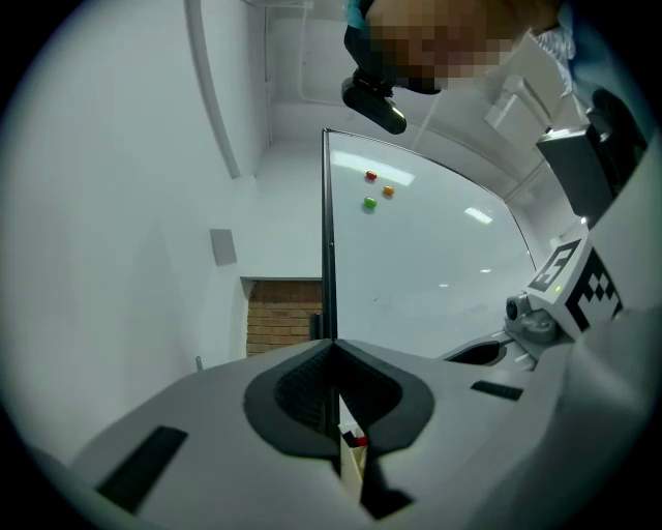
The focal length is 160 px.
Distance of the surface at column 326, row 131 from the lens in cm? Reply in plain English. 41.6 centimeters from the camera.
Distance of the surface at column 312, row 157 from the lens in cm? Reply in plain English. 141.1 centimeters from the camera.
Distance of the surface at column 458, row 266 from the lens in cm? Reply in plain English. 30.6 centimeters from the camera.
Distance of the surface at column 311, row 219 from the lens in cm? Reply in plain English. 113.2 centimeters from the camera.
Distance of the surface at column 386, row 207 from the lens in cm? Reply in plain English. 32.4 centimeters from the camera.
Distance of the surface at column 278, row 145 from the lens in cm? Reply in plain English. 143.6 centimeters from the camera.
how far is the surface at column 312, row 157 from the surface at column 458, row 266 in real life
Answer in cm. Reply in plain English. About 163.6 centimeters, straight-line.
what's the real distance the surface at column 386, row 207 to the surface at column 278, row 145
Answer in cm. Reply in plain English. Best guess: 178.5 centimeters.
